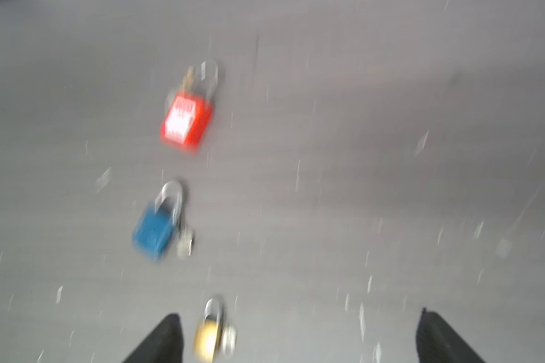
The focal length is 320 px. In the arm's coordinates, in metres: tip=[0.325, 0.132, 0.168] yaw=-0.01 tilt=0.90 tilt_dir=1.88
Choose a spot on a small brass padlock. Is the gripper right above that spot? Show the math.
Small brass padlock: pixel (208, 335)
Spot straight below the gripper: (380, 299)
Gap right in the picture: about -0.138 m
Gap up in the picture: about -0.025 m
Picture right, in the arm's axes = (cos(yaw), sin(yaw)) = (cos(-0.01), sin(-0.01)) = (1.000, -0.010)
Picture up, in the arm's axes = (-sin(yaw), cos(yaw)) = (0.010, 1.000)
Move = gap right * picture right + gap up * picture up = -0.138 * (1.000, -0.010) + (-0.025) * (0.010, 1.000) = (-0.138, -0.024) m
Goal = tip + move = (0.325, 0.132) + (-0.138, -0.024) = (0.187, 0.108) m
Distance to move = sqrt((-0.138)^2 + (-0.024)^2) = 0.140 m
Lined up (within 0.02 m)? 0.140 >= 0.02, so no
